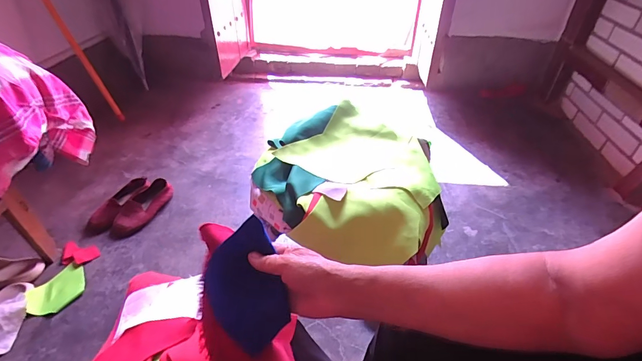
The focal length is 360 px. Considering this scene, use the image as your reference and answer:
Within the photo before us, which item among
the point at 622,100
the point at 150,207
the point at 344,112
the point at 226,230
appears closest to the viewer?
the point at 226,230

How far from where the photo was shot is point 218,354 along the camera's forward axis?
392 millimetres

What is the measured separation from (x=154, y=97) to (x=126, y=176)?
57.6 cm

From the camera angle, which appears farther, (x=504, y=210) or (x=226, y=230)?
(x=504, y=210)

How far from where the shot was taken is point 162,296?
0.515 metres

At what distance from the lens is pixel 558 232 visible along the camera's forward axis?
106.2 cm

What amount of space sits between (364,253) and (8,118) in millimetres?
699

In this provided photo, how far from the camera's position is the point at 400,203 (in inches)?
20.33

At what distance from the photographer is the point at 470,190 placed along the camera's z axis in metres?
1.204

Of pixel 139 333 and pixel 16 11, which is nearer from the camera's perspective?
pixel 139 333

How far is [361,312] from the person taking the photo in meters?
0.360

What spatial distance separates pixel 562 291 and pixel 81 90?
1738 mm

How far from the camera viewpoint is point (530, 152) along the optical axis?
1.480 m

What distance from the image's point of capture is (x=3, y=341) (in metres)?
0.775

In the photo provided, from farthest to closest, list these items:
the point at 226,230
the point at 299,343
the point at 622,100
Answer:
the point at 622,100
the point at 299,343
the point at 226,230

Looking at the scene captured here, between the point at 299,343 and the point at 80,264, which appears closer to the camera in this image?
the point at 299,343

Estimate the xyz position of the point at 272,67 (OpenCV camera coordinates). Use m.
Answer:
(-0.265, -0.626, 1.975)

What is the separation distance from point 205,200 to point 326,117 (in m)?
0.654

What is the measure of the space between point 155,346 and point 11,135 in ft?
1.765

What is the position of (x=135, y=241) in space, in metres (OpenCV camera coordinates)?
(-0.527, 0.174, 1.016)

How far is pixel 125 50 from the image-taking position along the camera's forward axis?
176.1 centimetres

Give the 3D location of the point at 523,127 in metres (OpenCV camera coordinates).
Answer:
(0.890, -0.235, 1.574)

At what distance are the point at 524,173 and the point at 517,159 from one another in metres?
0.155
